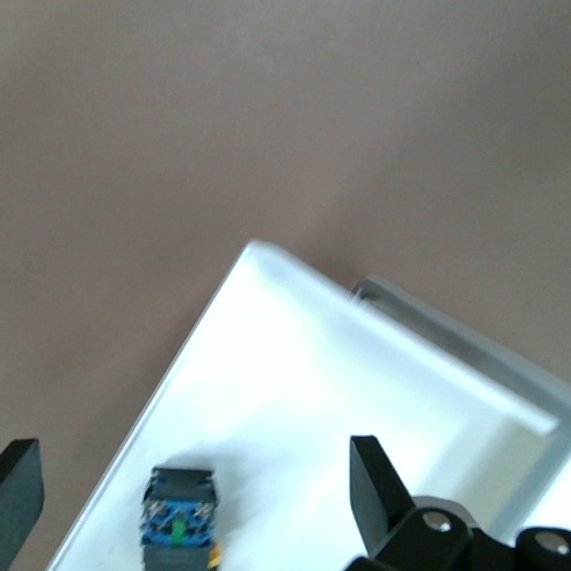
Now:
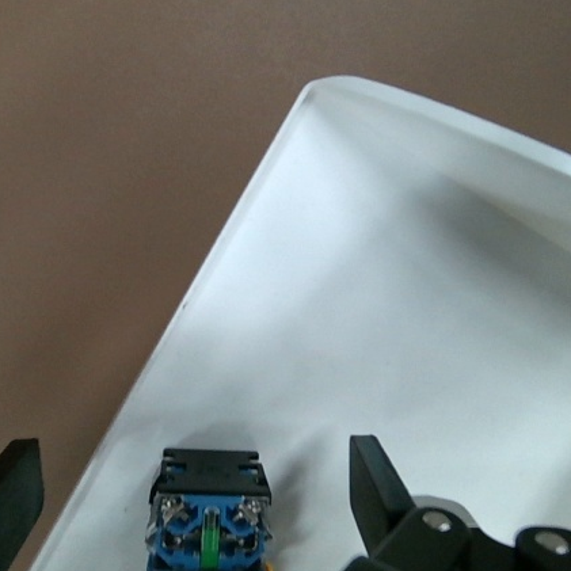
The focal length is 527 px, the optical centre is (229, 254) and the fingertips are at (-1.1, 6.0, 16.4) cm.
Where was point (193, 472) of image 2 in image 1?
[169, 485]
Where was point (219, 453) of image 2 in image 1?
[188, 472]
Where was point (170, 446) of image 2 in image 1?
[157, 466]
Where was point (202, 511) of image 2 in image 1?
[174, 511]
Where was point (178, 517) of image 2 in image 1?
[159, 513]
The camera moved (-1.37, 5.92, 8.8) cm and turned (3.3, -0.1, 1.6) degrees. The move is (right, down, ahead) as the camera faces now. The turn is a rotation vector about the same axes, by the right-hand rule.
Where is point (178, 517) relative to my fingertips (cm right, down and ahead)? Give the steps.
Match in image 1: (159, 513)
Lens distortion: small, but the shift is too small to rely on once the turn is undone
Estimated depth ≈ 14.7 cm
Right of the camera = (x − centre x) × depth / focal length = (178 − 229) × 14.7 / 527 = -1.4 cm
Down from the camera = (y − centre y) × depth / focal length = (517 − 254) × 14.7 / 527 = 7.3 cm
From the fingertips = (right, down, depth) − fingertips = (-1.4, 7.3, 14.7) − (-1.1, 6.0, 16.4) = (-0.3, 1.3, -1.7) cm
Would closing now pinch that exact spot? maybe
